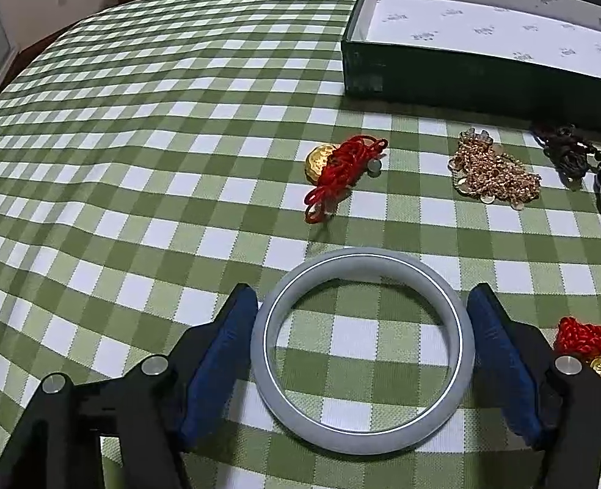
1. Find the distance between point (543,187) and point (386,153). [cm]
About 7.8 centimetres, straight-line.
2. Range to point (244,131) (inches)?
Approximately 7.5 inches.
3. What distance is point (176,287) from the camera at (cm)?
Roughly 14.1 centimetres.
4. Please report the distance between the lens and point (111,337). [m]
0.130 metres from the camera.
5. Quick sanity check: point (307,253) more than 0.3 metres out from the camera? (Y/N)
N
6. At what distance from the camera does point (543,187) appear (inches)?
5.8 inches, roughly.
